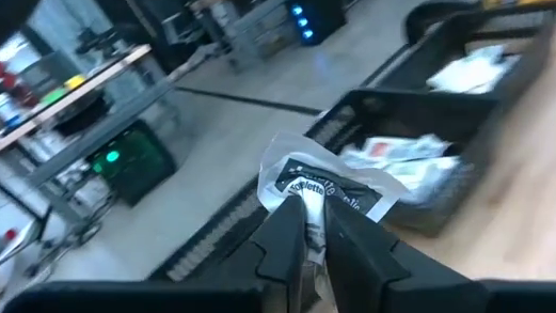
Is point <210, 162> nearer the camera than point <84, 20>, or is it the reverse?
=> point <210, 162>
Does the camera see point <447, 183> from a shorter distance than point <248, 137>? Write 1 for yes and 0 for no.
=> 1
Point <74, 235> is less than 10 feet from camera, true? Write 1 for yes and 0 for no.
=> 1
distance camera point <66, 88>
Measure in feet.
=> around 7.7 feet
